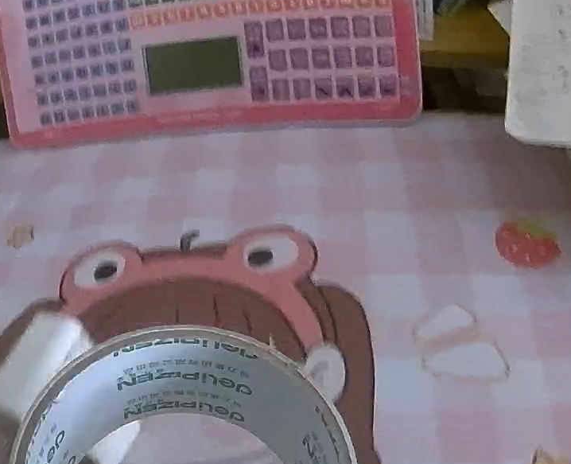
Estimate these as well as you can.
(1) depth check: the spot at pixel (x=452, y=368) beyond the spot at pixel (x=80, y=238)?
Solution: no
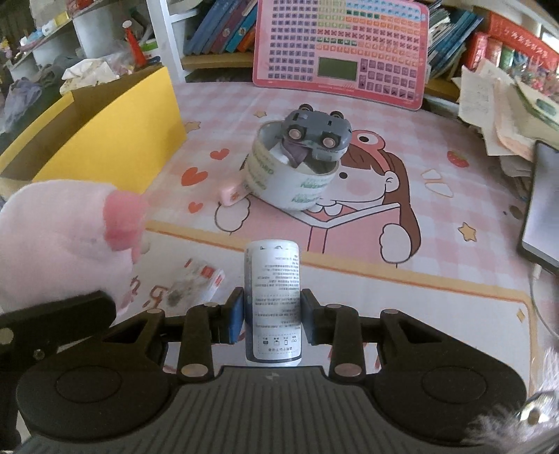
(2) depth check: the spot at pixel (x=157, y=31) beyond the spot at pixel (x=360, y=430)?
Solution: yes
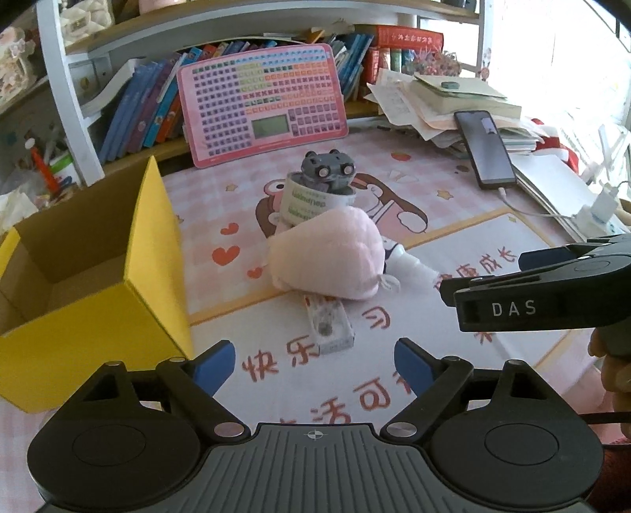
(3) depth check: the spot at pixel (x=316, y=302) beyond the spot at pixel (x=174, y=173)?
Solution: no
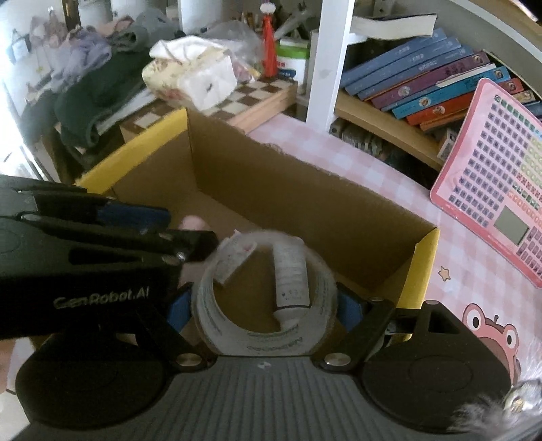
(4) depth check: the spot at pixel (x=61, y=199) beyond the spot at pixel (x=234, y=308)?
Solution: no
